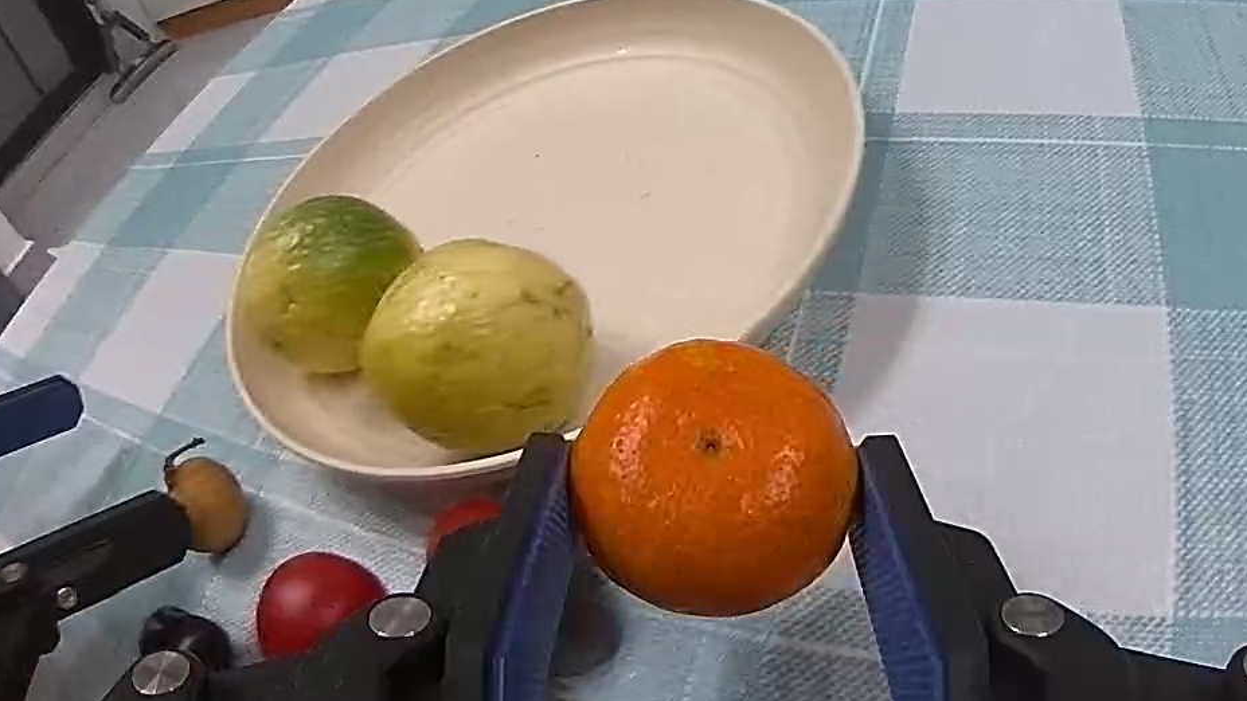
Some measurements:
Question: So to get the cream oval plate at <617, 126> to the orange mandarin, are we moving it closer to the camera or farther from the camera? Format: JSON
Answer: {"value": "closer"}

Question: In the robot's view, is the orange mandarin narrower than 2 centimeters? Format: JSON
Answer: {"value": false}

Question: Which way across the photo must the orange mandarin be dragged so that it reaches the small brown fruit at <211, 501>? Answer right or left. Format: JSON
Answer: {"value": "left"}

Question: Consider the cream oval plate at <617, 126>. Is the small brown fruit at <211, 501> to its right or its left in the image? Format: JSON
Answer: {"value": "left"}

Question: The cream oval plate at <617, 126> doesn't move, so does the small brown fruit at <211, 501> have to travel farther from the camera or closer to the camera to get to it? Format: JSON
Answer: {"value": "farther"}

Question: Relative to the cream oval plate at <617, 126>, is the orange mandarin up or down in the image? Format: JSON
Answer: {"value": "down"}

Question: With respect to the picture, does the cream oval plate at <617, 126> head down or up to reach the small brown fruit at <211, 501>? Format: JSON
Answer: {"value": "down"}

